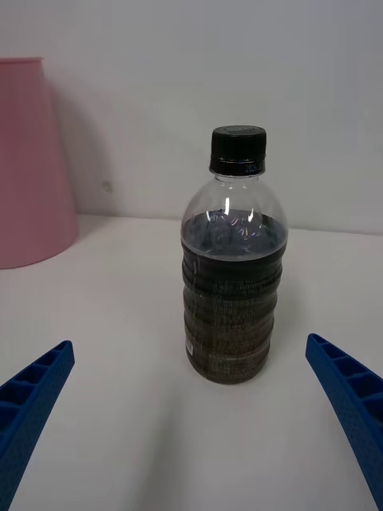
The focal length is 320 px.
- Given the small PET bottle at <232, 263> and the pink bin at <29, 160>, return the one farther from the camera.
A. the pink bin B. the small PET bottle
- A
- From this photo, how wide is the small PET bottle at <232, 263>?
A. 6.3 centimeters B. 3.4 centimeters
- A
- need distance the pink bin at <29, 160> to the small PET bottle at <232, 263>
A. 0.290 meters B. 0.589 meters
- A
